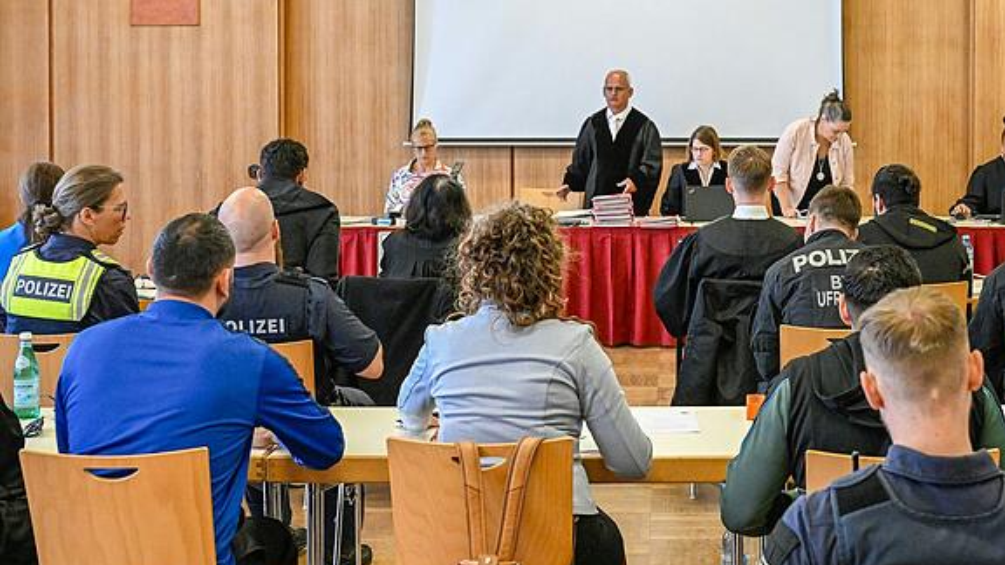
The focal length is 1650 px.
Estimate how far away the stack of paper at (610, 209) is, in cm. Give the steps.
Edges: (591, 209), (633, 210)
Actual span ≈ 23.5 cm
Span in the image = √((633 − 591)² + (210 − 209)²) = 42 px
Distance = focal length × actual span / span in the image = 1650 × 23.5 / 42 = 923.2 cm
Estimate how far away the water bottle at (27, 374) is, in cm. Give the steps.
Edges: (24, 332), (28, 425)
Actual span ≈ 24.0 cm
Span in the image = √((28 − 24)² + (425 − 332)²) = 93 px
Distance = focal length × actual span / span in the image = 1650 × 24.0 / 93 = 425.8 cm
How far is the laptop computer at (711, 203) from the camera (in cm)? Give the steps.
Edges: (683, 204), (734, 204)
Actual span ≈ 28.4 cm
Span in the image = 734 − 683 = 51 px
Distance = focal length × actual span / span in the image = 1650 × 28.4 / 51 = 918.8 cm
